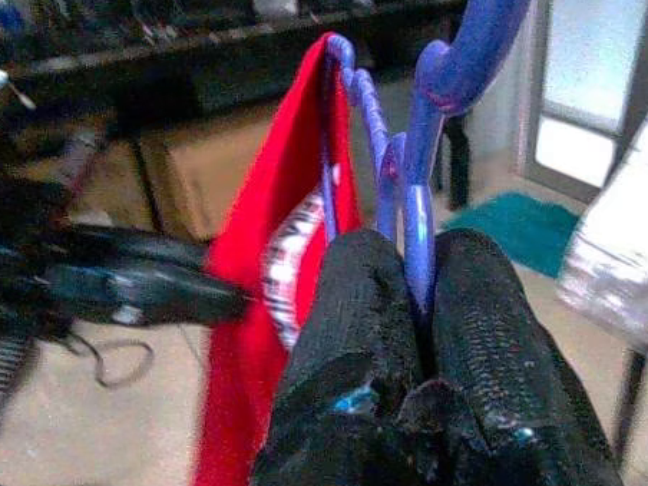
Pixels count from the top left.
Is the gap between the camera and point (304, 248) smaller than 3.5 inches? Nope.
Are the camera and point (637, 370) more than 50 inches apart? Nope.
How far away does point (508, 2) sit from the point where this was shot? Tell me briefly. 2.4 inches.
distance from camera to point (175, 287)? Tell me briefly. Somewhere near 8.4 inches.
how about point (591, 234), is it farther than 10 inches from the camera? Yep.
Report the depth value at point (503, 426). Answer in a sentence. Its depth is about 2.2 inches.
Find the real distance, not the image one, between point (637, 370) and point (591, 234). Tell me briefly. Around 11.3 inches, point to point.
